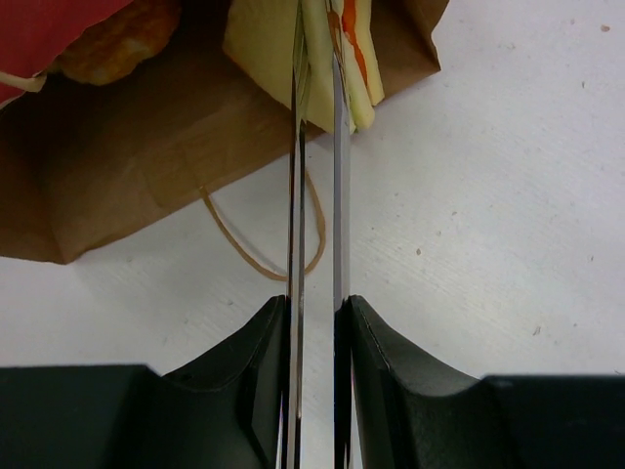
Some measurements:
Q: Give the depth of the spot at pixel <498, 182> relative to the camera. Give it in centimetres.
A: 27.9 cm
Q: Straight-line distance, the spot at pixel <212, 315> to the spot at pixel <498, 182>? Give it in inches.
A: 9.1 in
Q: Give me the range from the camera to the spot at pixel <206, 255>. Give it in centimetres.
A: 28.7 cm
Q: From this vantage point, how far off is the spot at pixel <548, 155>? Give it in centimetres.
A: 27.9 cm
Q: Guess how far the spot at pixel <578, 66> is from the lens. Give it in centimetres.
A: 28.3 cm
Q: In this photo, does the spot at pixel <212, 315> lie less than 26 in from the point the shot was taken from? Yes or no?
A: yes
